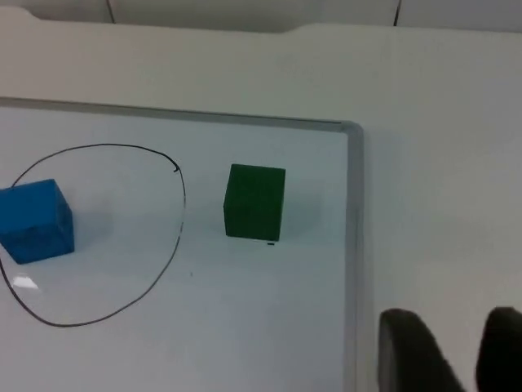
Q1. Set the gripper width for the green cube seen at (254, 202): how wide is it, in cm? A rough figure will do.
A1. 5 cm

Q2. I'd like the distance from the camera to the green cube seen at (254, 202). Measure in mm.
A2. 418 mm

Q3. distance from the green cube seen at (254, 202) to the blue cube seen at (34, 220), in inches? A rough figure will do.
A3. 7 in

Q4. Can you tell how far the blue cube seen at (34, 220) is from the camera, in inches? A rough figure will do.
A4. 16 in

